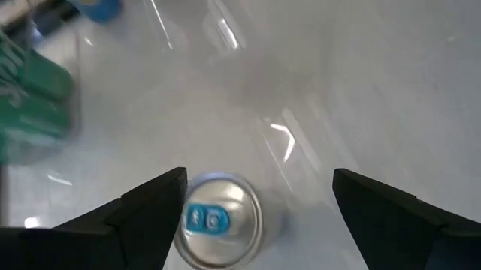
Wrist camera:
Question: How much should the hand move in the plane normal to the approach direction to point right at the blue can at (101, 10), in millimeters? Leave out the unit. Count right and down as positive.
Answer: (-242, -116)

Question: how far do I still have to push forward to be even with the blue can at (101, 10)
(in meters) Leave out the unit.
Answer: 0.34

